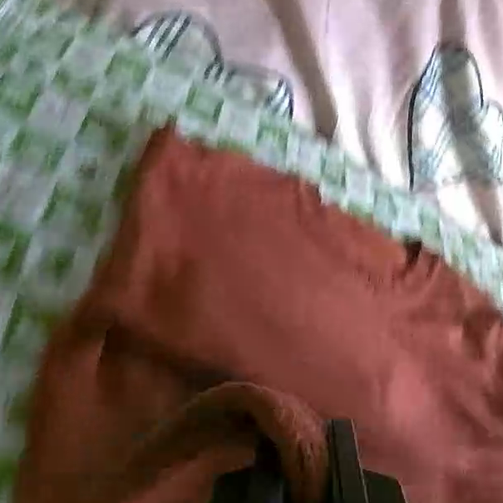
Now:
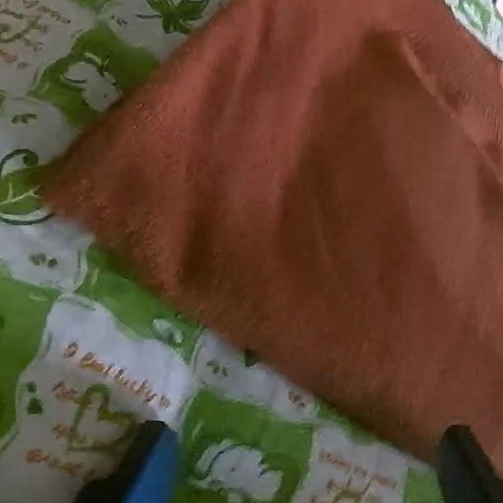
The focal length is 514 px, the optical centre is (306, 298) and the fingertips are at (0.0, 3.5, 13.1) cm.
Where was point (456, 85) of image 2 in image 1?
[270, 215]
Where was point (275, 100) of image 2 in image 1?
[130, 310]
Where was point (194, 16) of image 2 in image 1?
[69, 266]
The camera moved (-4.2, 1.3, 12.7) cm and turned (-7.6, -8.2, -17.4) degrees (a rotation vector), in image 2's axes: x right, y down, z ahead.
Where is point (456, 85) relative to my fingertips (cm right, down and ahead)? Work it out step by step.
In image 1: (270, 215)
Lens distortion: too large to triangulate
Depth ≈ 28.6 cm
Right of the camera ≈ 9.2 cm
Down from the camera ≈ -13.0 cm
Offset = (right, down, depth) - fingertips = (9.2, -13.0, 28.6) - (0.0, 3.5, 13.1) = (9.2, -16.5, 15.5) cm
Between the fingers? no
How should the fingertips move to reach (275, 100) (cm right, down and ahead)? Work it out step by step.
In image 1: (130, 310)
Lens distortion: too large to triangulate
Depth ≈ 17.2 cm
Right of the camera ≈ -1.1 cm
Down from the camera ≈ -7.0 cm
Offset = (right, down, depth) - fingertips = (-1.1, -7.0, 17.2) - (0.0, 3.5, 13.1) = (-1.1, -10.5, 4.1) cm
Between the fingers? no
